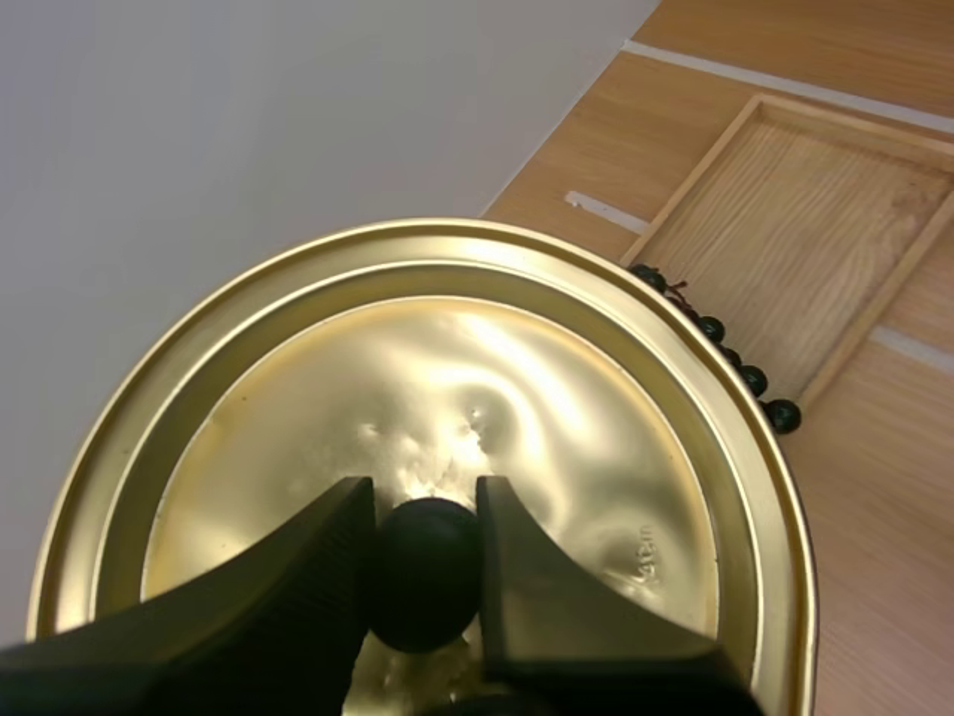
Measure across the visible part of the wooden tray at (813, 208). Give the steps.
Real span ≈ 16.4 cm
Edge pixels: (711, 150), (892, 296)
Span in pixels = sqrt((892 - 711)^2 + (296 - 150)^2) = 233 px
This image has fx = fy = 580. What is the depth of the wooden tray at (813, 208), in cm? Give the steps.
Depth = focal length * real span / span in pixels = 580 * 16.4 / 233 = 40.8 cm
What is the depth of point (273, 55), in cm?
32.0
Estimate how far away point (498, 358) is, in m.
0.145
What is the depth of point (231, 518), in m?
0.140
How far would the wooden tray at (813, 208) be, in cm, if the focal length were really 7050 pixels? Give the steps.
Depth = focal length * real span / span in pixels = 7050 * 16.4 / 233 = 496.2 cm
